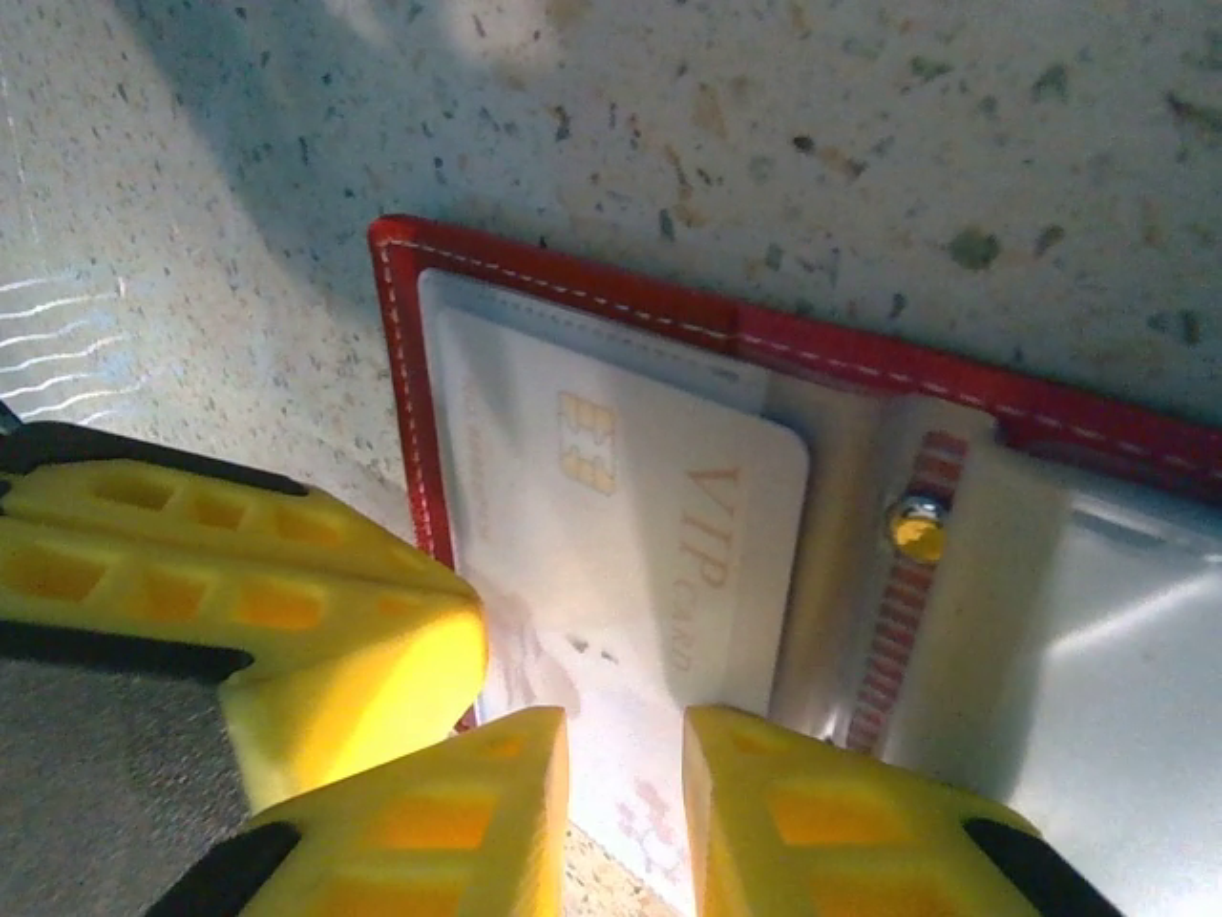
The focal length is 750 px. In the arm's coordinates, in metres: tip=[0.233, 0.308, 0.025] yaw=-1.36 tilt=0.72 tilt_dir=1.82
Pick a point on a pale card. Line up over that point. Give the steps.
Pale card: at (650, 516)
Going straight down, the gripper lands at: (664, 707)
Gap right in the image ≈ -0.002 m
Gap up in the image ≈ 0.029 m
Image right, in the arm's axes = (cos(yaw), sin(yaw)) = (cos(-1.36), sin(-1.36)) = (0.209, -0.978)
Image up, in the arm's axes = (-sin(yaw), cos(yaw)) = (0.978, 0.209)
Move = gap right × image right + gap up × image up = -0.002 × (0.209, -0.978) + 0.029 × (0.978, 0.209) = (0.028, 0.008) m
Target = tip + move = (0.233, 0.308) + (0.028, 0.008) = (0.261, 0.316) m
Distance to move = √(0.028² + 0.008²) = 0.029 m
Lined up before the move (within 0.02 m)? 0.029 ≥ 0.02, so no
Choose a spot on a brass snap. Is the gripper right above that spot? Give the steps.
Brass snap: at (919, 530)
Going straight down, the gripper lands at: (664, 707)
Gap right in the image ≈ 0.026 m
Gap up in the image ≈ 0.037 m
Image right, in the arm's axes = (cos(yaw), sin(yaw)) = (cos(-1.36), sin(-1.36)) = (0.209, -0.978)
Image up, in the arm's axes = (-sin(yaw), cos(yaw)) = (0.978, 0.209)
Move = gap right × image right + gap up × image up = 0.026 × (0.209, -0.978) + 0.037 × (0.978, 0.209) = (0.042, -0.018) m
Target = tip + move = (0.233, 0.308) + (0.042, -0.018) = (0.275, 0.290) m
Distance to move = √(0.042² + (-0.018)²) = 0.046 m
Lined up (within 0.02 m)? 0.046 ≥ 0.02, so no
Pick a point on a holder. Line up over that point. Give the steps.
Holder: at (573, 287)
Going straight down, the gripper lands at: (664, 707)
Gap right in the image ≈ -0.016 m
Gap up in the image ≈ 0.053 m
Image right, in the arm's axes = (cos(yaw), sin(yaw)) = (cos(-1.36), sin(-1.36)) = (0.209, -0.978)
Image up, in the arm's axes = (-sin(yaw), cos(yaw)) = (0.978, 0.209)
Move = gap right × image right + gap up × image up = -0.016 × (0.209, -0.978) + 0.053 × (0.978, 0.209) = (0.048, 0.027) m
Target = tip + move = (0.233, 0.308) + (0.048, 0.027) = (0.281, 0.335) m
Distance to move = √(0.048² + 0.027²) = 0.055 m
Lined up before the move (within 0.02 m)? 0.055 ≥ 0.02, so no
